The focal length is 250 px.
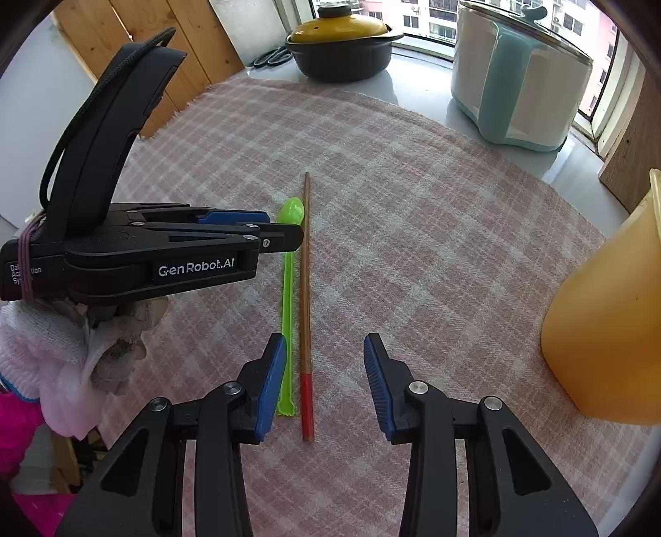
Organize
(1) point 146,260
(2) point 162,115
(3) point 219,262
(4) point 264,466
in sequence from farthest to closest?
(2) point 162,115 → (4) point 264,466 → (3) point 219,262 → (1) point 146,260

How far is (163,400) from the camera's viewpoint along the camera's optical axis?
65 millimetres

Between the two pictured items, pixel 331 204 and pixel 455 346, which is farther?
pixel 331 204

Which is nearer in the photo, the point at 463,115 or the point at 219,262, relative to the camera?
the point at 219,262

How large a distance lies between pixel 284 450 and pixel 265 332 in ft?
0.291

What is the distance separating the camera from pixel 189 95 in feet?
1.212

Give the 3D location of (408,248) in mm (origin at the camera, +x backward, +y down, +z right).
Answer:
(-183, -20, 62)

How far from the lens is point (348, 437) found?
0.142 m

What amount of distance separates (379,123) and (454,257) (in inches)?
6.80

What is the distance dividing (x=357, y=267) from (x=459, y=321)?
0.275 feet

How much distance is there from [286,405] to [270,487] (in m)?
0.071

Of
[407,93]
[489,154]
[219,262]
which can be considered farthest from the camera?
[407,93]

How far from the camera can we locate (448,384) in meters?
0.143

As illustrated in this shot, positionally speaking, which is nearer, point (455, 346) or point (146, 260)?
point (146, 260)

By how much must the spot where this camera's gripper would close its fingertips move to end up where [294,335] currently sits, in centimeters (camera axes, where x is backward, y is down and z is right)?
(-4.4, 0.6, -2.3)

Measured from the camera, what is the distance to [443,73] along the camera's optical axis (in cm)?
28.1

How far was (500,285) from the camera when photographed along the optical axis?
0.519 feet

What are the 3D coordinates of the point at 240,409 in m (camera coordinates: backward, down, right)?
(-0.070, 0.043, -0.027)

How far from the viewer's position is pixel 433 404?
0.066 meters

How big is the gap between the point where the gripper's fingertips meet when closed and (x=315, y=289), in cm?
6.2

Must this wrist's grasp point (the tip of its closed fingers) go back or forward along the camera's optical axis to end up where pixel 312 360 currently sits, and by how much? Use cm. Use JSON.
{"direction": "forward", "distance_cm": 3.7}

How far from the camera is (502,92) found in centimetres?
13.0

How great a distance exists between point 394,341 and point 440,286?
2.01 inches

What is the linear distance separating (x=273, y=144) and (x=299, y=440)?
0.286 metres

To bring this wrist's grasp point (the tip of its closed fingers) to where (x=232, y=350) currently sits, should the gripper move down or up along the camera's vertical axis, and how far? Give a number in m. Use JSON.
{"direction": "down", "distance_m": 0.021}

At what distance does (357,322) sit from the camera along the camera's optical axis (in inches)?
6.71

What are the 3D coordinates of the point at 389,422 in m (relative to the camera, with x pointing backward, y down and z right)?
(-0.066, 0.045, 0.019)
